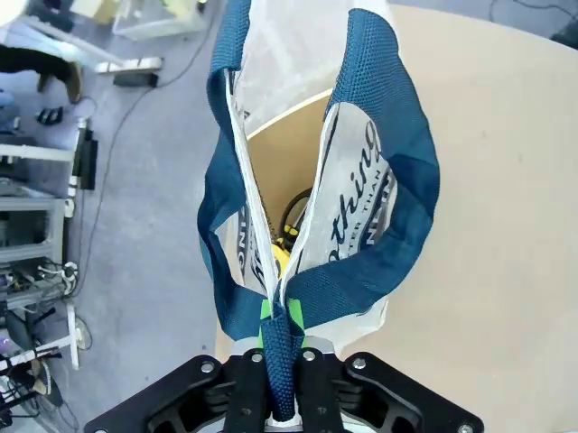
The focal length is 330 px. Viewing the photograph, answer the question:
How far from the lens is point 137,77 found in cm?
145.5

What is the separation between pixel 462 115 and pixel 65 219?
195.9 cm

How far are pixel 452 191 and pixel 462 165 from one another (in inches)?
1.42

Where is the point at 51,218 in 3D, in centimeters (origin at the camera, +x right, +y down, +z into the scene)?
(-129.2, -2.7, 151.8)

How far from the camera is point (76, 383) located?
171.4 centimetres

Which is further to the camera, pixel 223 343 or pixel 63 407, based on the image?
pixel 63 407

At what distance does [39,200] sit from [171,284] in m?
0.895

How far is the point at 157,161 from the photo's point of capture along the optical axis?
144.1 centimetres

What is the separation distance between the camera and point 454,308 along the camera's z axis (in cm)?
37.2

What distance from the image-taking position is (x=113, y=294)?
1551 millimetres

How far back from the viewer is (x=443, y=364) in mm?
378

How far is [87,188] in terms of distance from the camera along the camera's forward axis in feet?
5.124

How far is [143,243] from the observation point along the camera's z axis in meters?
1.479

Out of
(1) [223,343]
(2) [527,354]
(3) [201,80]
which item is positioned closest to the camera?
(2) [527,354]

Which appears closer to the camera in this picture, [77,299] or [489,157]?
[489,157]

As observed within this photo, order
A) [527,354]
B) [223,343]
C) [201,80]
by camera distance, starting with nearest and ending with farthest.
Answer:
[527,354], [223,343], [201,80]

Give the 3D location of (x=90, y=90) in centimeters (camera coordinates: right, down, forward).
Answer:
(-109.8, -76.4, 155.2)

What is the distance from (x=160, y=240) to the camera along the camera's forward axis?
4.754 ft

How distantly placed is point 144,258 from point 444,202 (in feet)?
4.648

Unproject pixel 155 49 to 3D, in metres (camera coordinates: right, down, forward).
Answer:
(-0.650, -0.899, 1.437)

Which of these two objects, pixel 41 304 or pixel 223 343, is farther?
pixel 41 304

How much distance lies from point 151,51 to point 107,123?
44.4 centimetres

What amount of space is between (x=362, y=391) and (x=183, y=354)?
61.40 inches
